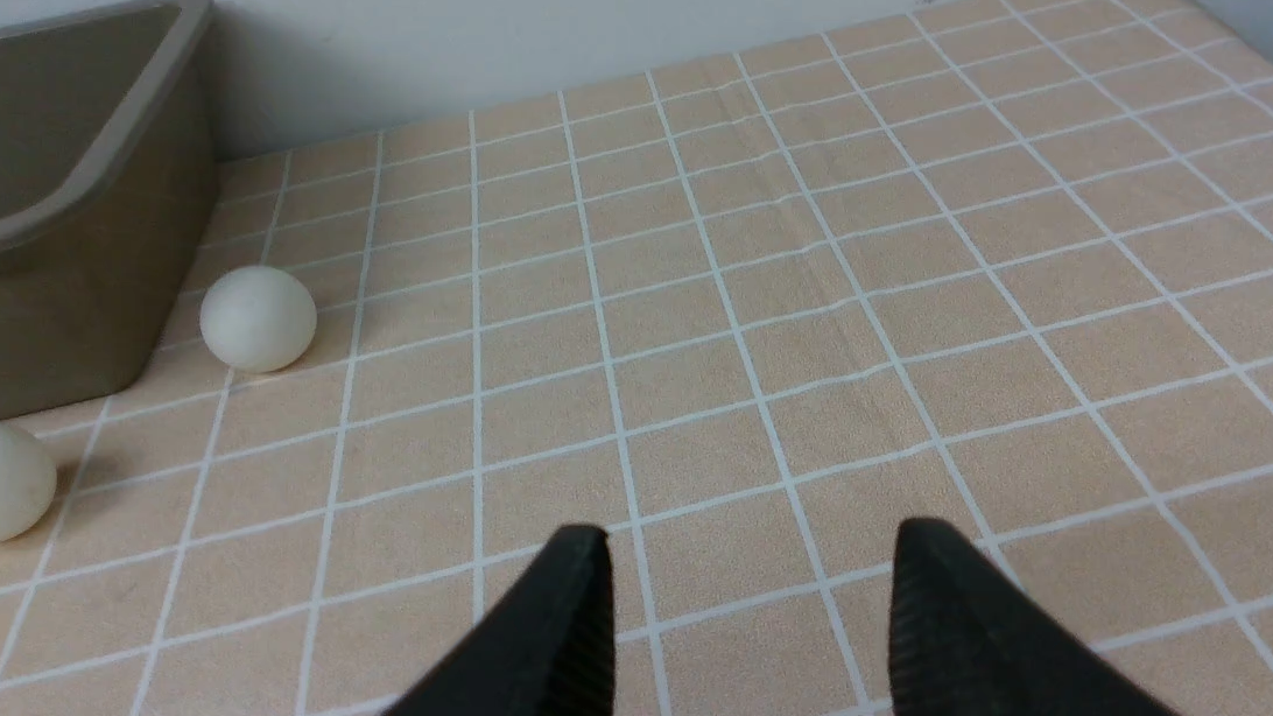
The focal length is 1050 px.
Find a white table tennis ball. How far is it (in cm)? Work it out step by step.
Location: (257, 315)
Edges: (258, 266), (258, 372)
Size in pixels = 372 − 266 = 106 px
Physical size ≈ 4.0 cm
Depth = focal length × physical size ÷ size in pixels = 1050 × 4.0 ÷ 106 = 39.6 cm
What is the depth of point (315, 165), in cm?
54.8
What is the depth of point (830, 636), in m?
0.280
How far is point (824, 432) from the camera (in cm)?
33.9
